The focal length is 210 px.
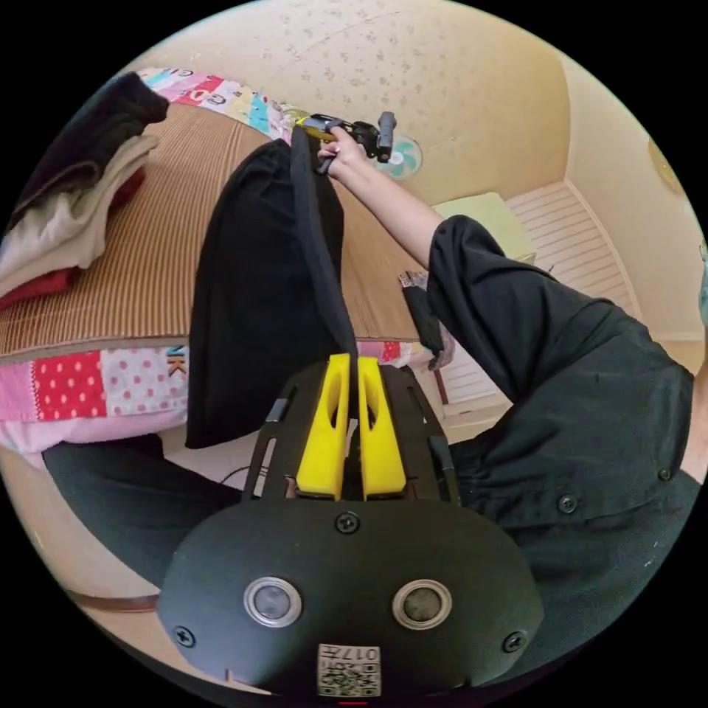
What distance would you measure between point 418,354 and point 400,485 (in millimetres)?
830

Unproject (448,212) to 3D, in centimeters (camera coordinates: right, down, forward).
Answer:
(92.1, -149.4, 166.1)

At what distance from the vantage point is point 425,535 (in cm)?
4.2

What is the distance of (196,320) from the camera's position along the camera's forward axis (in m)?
0.210

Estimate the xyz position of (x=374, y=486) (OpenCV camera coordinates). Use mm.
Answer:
(6, 41, 61)

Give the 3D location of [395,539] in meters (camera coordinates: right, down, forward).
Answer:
(0.010, 0.046, 0.042)

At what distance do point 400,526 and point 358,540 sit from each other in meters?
0.012

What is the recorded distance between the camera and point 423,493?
58mm

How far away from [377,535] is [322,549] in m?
0.014

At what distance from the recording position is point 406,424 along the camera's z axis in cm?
8.2

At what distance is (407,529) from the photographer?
4.4cm

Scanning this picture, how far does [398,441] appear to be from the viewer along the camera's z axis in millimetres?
75

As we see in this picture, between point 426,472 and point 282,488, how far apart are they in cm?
4.9

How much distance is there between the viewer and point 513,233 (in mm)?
1474

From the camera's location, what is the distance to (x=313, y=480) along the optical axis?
0.202ft

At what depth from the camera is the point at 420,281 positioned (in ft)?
3.325

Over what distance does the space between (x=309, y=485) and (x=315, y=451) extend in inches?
0.51
